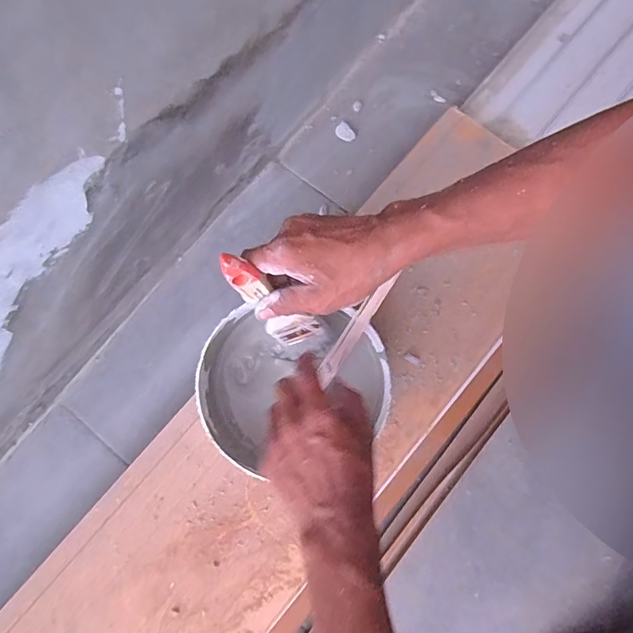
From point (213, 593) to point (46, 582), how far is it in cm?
16.8

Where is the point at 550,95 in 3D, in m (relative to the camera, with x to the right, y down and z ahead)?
(0.292, -0.276, 0.583)

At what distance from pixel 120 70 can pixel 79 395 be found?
1.227ft

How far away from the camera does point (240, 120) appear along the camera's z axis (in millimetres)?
523

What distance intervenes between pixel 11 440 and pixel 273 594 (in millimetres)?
349

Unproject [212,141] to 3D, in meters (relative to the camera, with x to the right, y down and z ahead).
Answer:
(-0.112, -0.188, 0.504)

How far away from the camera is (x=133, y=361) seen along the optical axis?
569 millimetres

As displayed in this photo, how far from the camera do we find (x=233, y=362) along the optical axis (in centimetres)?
49.1

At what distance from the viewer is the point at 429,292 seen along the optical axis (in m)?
0.52

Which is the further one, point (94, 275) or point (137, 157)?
point (94, 275)

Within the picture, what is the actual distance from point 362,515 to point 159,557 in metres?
0.27

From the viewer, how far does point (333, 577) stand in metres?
0.29

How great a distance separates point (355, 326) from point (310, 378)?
0.10 meters

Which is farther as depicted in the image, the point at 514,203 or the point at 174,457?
the point at 174,457

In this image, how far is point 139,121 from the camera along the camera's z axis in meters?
0.40

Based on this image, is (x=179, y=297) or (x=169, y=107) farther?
(x=179, y=297)

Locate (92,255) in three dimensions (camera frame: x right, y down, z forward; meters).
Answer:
(-0.222, -0.060, 0.462)

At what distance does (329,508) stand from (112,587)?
299 millimetres

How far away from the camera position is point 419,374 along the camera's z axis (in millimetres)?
505

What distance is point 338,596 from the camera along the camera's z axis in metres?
0.28

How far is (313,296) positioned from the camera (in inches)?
14.02

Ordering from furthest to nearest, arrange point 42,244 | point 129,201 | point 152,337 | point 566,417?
point 152,337, point 129,201, point 42,244, point 566,417

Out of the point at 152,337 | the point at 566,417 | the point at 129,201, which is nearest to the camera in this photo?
the point at 566,417
